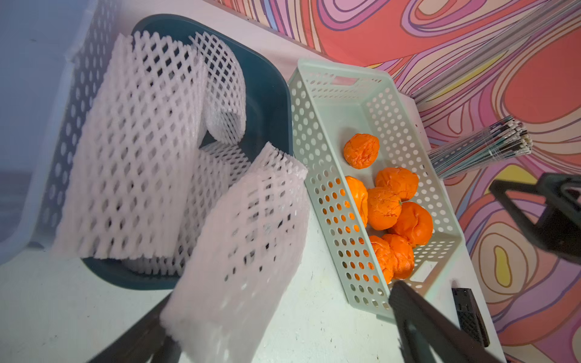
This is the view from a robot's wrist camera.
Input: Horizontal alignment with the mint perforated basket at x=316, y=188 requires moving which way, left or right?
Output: From what I can see, right.
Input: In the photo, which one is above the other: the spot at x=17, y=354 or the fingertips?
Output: The fingertips appear above the spot at x=17, y=354 in the photo.
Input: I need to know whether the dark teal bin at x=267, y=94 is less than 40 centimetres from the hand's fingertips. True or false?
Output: true
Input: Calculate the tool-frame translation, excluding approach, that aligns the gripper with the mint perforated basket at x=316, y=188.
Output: Shift 36 millimetres to the right and 55 millimetres down.
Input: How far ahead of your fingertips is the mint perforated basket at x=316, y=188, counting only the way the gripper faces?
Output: 192 millimetres more.
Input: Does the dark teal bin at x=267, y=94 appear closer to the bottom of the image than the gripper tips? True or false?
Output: False.
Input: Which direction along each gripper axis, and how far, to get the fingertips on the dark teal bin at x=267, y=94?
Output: Measured from the fingertips in the gripper frame, the dark teal bin at x=267, y=94 lies 35 millimetres to the left, 57 millimetres up and 244 millimetres forward.
